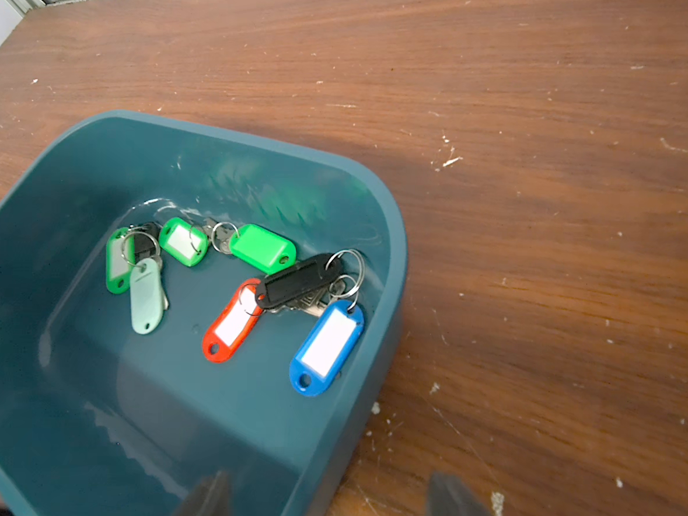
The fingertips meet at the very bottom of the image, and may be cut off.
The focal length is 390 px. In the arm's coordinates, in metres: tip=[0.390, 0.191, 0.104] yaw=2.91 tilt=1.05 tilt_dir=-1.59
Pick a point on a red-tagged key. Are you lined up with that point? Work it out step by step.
Red-tagged key: at (229, 330)
Going straight down, the gripper lands at: (379, 515)
Offset right in the picture ≈ -0.075 m
Offset up in the picture ≈ 0.083 m
Picture right, in the arm's axes = (cos(yaw), sin(yaw)) = (cos(2.91), sin(2.91)) = (-0.973, 0.230)
Picture up, in the arm's axes = (-sin(yaw), cos(yaw)) = (-0.230, -0.973)
Move = offset right × picture right + offset up × picture up = -0.075 × (-0.973, 0.230) + 0.083 × (-0.230, -0.973) = (0.054, -0.098) m
Target = tip + move = (0.390, 0.191) + (0.054, -0.098) = (0.444, 0.093) m
Length of the move = √(0.054² + (-0.098)²) = 0.112 m
Lined up (within 0.02 m)? 0.112 ≥ 0.02, so no
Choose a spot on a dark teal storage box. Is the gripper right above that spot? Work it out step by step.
Dark teal storage box: at (97, 415)
Going straight down, the gripper lands at: (379, 515)
Offset right in the picture ≈ -0.161 m
Offset up in the picture ≈ 0.046 m
Picture right, in the arm's axes = (cos(yaw), sin(yaw)) = (cos(2.91), sin(2.91)) = (-0.973, 0.230)
Picture up, in the arm's axes = (-sin(yaw), cos(yaw)) = (-0.230, -0.973)
Move = offset right × picture right + offset up × picture up = -0.161 × (-0.973, 0.230) + 0.046 × (-0.230, -0.973) = (0.146, -0.082) m
Target = tip + move = (0.390, 0.191) + (0.146, -0.082) = (0.536, 0.109) m
Length of the move = √(0.146² + (-0.082)²) = 0.167 m
Lined up (within 0.02 m)? 0.167 ≥ 0.02, so no
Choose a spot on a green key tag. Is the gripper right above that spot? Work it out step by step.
Green key tag: at (182, 238)
Going straight down, the gripper lands at: (379, 515)
Offset right in the picture ≈ -0.114 m
Offset up in the picture ≈ 0.146 m
Picture right, in the arm's axes = (cos(yaw), sin(yaw)) = (cos(2.91), sin(2.91)) = (-0.973, 0.230)
Picture up, in the arm's axes = (-sin(yaw), cos(yaw)) = (-0.230, -0.973)
Move = offset right × picture right + offset up × picture up = -0.114 × (-0.973, 0.230) + 0.146 × (-0.230, -0.973) = (0.077, -0.168) m
Target = tip + move = (0.390, 0.191) + (0.077, -0.168) = (0.467, 0.023) m
Length of the move = √(0.077² + (-0.168)²) = 0.185 m
Lined up (within 0.02 m)? 0.185 ≥ 0.02, so no
